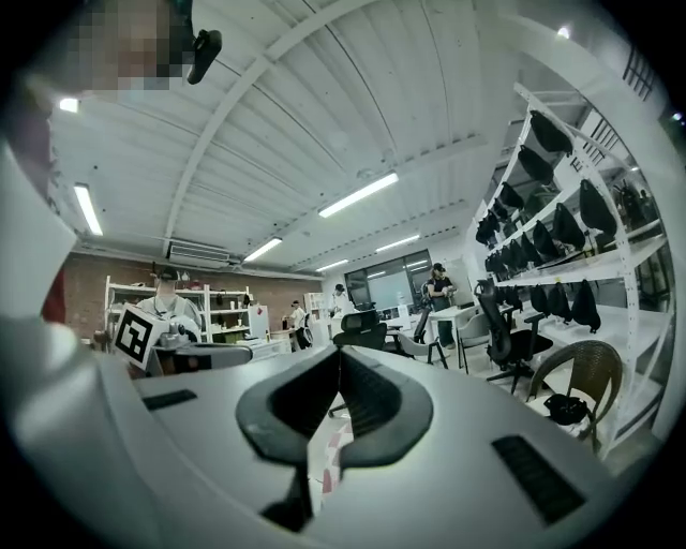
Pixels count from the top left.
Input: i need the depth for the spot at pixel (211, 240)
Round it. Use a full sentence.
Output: From the viewpoint of this photo, the spot at pixel (211, 240) is 9 ft away.
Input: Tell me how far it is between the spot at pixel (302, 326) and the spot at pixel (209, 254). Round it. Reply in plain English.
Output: Straight-line distance, the spot at pixel (302, 326) to the spot at pixel (209, 254): 10 ft.
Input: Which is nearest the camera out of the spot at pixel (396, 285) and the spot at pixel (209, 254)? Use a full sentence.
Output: For the spot at pixel (396, 285) versus the spot at pixel (209, 254), closer to the camera is the spot at pixel (209, 254).
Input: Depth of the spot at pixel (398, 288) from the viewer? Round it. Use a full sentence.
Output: The camera depth at the spot at pixel (398, 288) is 16 ft.
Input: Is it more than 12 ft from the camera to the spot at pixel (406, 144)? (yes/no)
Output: No
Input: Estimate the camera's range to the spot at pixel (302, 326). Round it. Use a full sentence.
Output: From where the picture was taken, the spot at pixel (302, 326) is about 15 ft away.
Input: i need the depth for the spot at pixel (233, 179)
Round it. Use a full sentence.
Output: The distance between the lens and the spot at pixel (233, 179) is 6 ft.
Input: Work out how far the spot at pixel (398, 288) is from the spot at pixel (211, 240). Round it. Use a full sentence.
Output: The distance separating the spot at pixel (398, 288) and the spot at pixel (211, 240) is roughly 16 ft.
